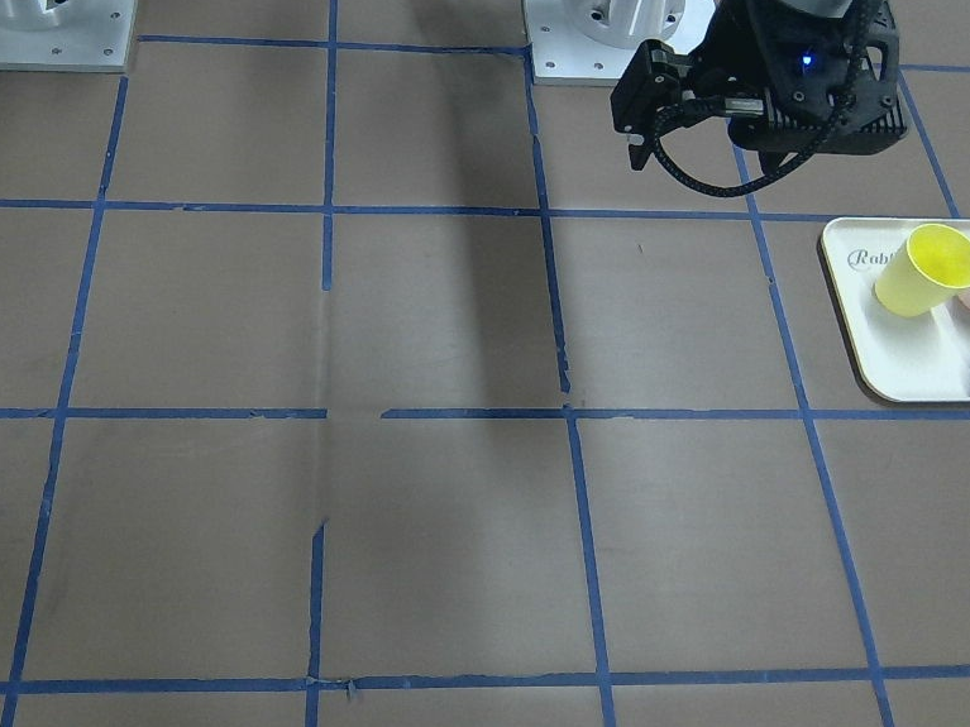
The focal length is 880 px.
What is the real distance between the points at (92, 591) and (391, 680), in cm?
26.9
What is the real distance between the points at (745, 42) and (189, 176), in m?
0.660
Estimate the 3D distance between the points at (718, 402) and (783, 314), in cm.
13.7
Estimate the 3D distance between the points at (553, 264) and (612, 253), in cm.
6.7
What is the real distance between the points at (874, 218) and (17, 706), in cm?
98.0
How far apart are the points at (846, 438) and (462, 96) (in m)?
0.557
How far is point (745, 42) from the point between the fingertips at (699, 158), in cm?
14.3
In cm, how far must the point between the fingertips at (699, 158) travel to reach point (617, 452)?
34.3
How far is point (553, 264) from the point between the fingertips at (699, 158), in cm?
34.5
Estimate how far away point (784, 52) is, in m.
0.464
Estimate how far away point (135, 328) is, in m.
0.893
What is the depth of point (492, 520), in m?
0.808
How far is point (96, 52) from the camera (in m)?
1.053
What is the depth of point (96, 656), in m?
0.737
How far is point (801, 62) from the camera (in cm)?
46.9
